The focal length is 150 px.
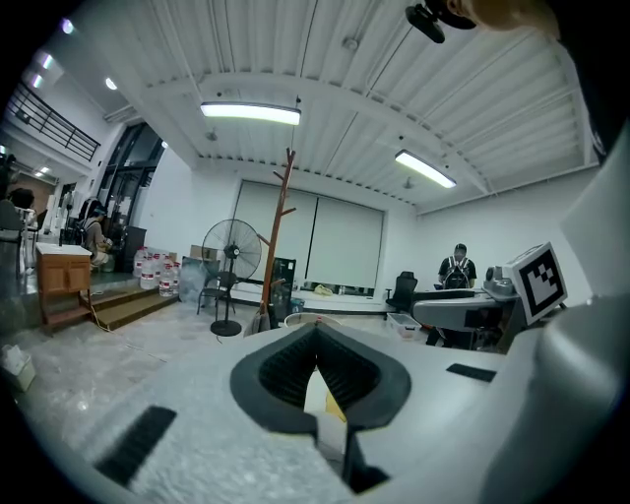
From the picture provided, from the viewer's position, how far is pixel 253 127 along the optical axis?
176.4 cm

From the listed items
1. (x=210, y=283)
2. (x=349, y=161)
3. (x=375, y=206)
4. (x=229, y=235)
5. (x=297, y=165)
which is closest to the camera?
(x=229, y=235)

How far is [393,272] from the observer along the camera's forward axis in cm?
336.7

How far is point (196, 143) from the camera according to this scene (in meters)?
2.003

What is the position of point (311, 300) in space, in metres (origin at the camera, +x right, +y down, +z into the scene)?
(-0.066, 1.026, 2.910)

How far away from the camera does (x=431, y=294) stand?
0.627 ft

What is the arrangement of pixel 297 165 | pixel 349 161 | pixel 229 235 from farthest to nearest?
pixel 297 165 > pixel 349 161 > pixel 229 235

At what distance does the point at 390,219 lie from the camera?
11.112 ft

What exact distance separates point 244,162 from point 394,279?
14.272 feet

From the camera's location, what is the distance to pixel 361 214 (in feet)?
11.385

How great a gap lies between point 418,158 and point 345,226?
6.866ft

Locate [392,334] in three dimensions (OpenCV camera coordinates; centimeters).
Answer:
(135.0, 146.9, 221.3)

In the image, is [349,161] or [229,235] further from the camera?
[349,161]

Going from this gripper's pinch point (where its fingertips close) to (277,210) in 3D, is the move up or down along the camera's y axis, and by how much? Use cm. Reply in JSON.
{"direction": "up", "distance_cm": 26.8}

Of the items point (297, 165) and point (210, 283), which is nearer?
point (210, 283)

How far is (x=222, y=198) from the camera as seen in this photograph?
267.7 centimetres

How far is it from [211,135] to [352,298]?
396.2 cm

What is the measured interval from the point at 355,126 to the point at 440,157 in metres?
1.407

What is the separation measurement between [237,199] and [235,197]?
0.296 feet

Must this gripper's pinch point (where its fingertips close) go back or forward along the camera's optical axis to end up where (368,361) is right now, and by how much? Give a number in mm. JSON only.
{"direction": "back", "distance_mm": 48}

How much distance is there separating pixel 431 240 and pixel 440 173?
2051 mm

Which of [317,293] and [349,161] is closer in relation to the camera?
[349,161]

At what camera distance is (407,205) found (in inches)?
137.67

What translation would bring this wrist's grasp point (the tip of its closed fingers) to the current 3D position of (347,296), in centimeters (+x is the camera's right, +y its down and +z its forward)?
(76.3, 103.3, 320.7)

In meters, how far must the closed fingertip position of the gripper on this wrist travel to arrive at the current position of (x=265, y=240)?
0.711

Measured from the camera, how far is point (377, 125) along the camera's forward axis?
149.6 centimetres

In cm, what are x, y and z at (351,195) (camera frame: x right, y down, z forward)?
(83.6, -124.0, 318.0)
